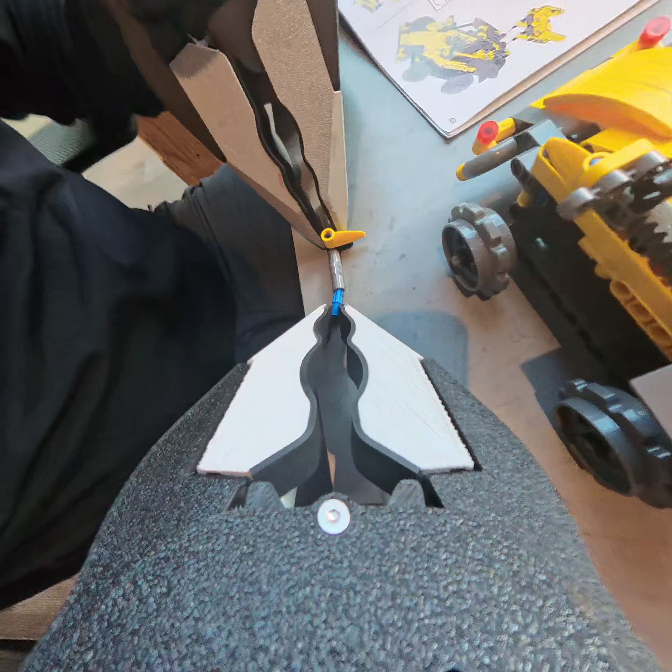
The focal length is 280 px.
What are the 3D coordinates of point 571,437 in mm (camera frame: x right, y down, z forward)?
(87, 38, 104)

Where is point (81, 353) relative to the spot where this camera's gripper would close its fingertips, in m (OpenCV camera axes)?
(-0.163, 0.025, 0.028)

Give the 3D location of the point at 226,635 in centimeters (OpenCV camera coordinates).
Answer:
(-1.5, 4.1, 3.9)

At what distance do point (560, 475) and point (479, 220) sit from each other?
0.338ft

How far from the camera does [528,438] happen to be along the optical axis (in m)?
0.116

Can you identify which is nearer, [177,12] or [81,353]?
[177,12]

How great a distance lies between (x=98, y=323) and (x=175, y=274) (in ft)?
0.281

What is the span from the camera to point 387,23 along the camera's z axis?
0.182 m

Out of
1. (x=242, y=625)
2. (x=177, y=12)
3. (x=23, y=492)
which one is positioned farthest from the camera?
(x=23, y=492)

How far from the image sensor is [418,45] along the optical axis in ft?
0.574

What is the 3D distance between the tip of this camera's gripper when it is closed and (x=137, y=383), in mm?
168

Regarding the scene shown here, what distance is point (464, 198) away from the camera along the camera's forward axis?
0.483ft

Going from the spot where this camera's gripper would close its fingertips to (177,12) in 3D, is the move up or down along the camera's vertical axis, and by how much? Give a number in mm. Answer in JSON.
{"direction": "up", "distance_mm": 117}

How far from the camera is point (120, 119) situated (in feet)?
0.992

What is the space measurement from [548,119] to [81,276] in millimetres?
272

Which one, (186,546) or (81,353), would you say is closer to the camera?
(186,546)

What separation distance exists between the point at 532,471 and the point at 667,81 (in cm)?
11.9

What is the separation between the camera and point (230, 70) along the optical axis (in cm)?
12.1

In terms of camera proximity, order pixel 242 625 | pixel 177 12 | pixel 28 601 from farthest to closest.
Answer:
1. pixel 28 601
2. pixel 177 12
3. pixel 242 625

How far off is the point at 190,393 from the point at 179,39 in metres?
0.226

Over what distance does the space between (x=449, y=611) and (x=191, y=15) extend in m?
0.201

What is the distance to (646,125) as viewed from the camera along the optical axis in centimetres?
8.3

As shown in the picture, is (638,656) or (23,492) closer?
(638,656)

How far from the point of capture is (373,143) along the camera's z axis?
17.3 cm

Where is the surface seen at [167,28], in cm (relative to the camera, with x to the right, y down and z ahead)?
(-6.9, -12.7, 11.6)

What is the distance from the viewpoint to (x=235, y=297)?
0.310 m

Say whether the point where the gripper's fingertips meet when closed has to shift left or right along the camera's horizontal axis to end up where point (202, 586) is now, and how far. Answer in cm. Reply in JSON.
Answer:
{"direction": "left", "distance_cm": 2.0}
